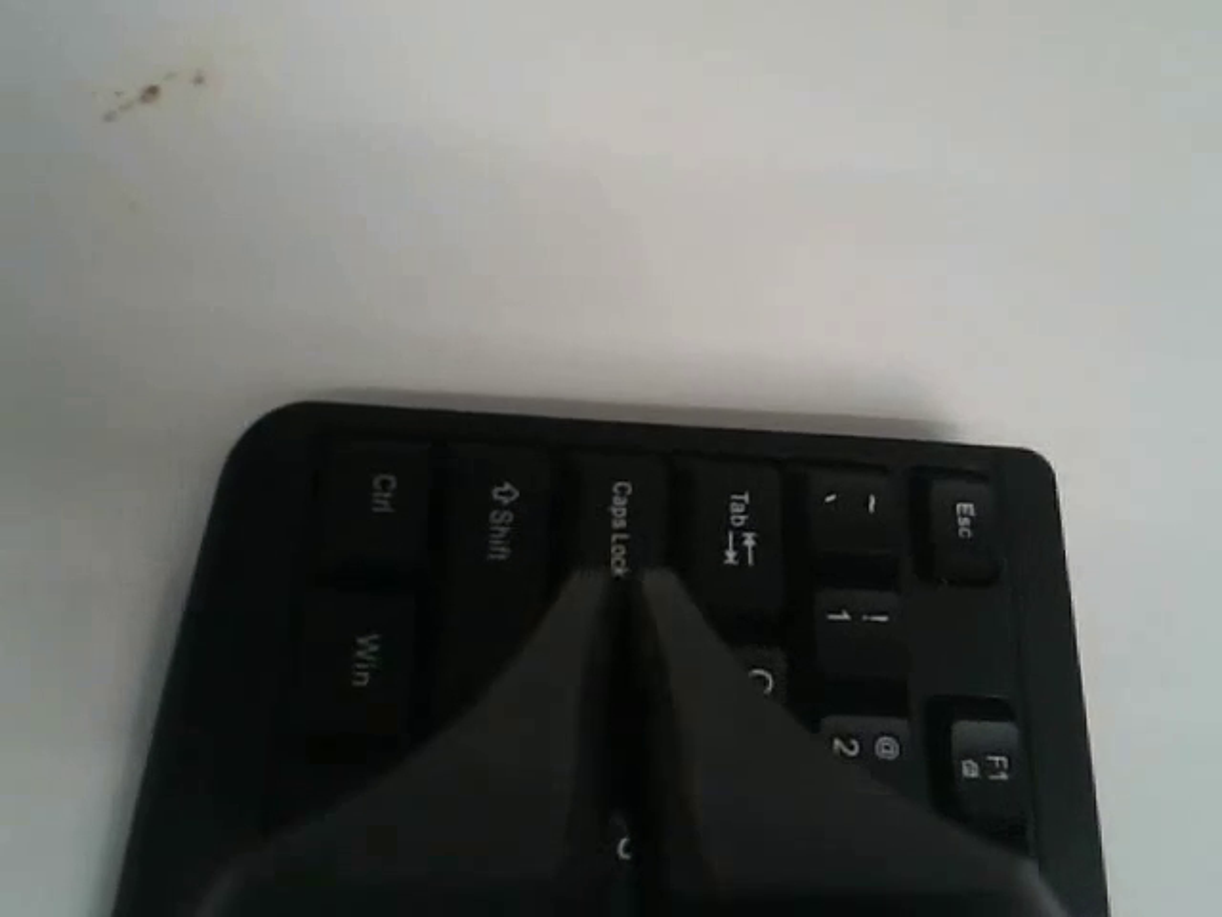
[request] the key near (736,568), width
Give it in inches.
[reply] Maybe 0.6 in.
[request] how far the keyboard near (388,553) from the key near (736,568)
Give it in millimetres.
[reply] 54 mm or so.
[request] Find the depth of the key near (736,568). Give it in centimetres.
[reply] It's about 14.8 cm away.
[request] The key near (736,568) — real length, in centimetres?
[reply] Approximately 2.5 cm.
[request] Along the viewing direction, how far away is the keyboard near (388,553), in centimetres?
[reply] Approximately 14.3 cm.
